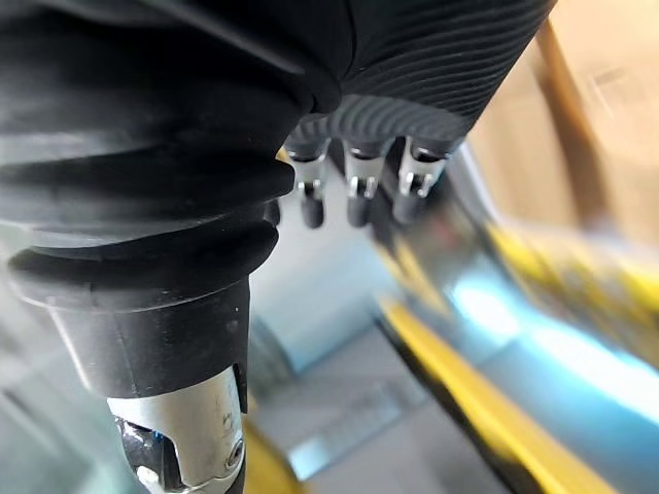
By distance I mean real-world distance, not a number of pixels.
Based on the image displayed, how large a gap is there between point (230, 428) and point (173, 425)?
0.056 ft

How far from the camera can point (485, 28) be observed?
0.062m

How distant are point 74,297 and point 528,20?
4.14 inches

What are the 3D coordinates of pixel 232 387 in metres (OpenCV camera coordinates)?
(-0.025, 0.036, 0.087)

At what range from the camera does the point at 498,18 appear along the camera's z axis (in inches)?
2.41

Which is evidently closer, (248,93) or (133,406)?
(248,93)

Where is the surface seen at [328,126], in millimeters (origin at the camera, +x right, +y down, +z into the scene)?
(3, -41, 95)

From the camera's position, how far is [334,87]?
6.2 cm

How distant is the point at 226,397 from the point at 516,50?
113 mm

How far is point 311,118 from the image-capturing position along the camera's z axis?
3.09 inches

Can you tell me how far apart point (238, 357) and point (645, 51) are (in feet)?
1.151

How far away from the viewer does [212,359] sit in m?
0.078

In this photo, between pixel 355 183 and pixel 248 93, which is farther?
pixel 355 183

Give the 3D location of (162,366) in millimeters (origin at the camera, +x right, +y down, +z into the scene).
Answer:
(-37, 25, 72)

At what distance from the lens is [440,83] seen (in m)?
0.075

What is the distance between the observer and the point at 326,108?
2.67 inches

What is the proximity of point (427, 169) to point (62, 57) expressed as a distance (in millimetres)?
134

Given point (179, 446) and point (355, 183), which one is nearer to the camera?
point (179, 446)

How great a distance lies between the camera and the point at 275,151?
0.222 feet

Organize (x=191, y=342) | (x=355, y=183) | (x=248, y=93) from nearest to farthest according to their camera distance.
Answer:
(x=248, y=93) < (x=191, y=342) < (x=355, y=183)

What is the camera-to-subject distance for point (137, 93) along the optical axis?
1.62 inches

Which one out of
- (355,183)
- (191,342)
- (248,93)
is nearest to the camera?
(248,93)

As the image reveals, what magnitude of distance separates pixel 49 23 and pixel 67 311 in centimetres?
4.9
